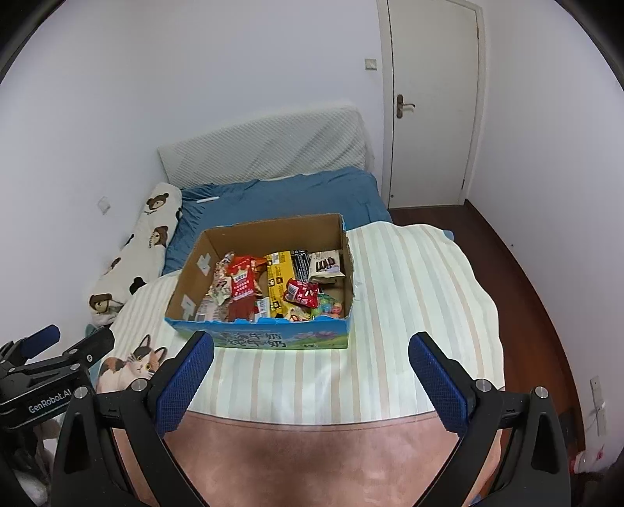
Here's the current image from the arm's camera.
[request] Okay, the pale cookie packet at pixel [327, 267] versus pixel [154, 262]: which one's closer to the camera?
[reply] The pale cookie packet at pixel [327, 267] is closest.
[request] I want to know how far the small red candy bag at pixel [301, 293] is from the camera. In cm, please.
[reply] That's 42.8 cm.
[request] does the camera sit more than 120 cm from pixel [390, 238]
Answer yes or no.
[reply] no
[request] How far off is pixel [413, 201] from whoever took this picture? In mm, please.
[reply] 1996 mm, roughly.
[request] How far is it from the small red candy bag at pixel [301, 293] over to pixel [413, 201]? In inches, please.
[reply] About 76.3 in.
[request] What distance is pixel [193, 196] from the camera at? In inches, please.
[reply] Its depth is about 63.2 in.
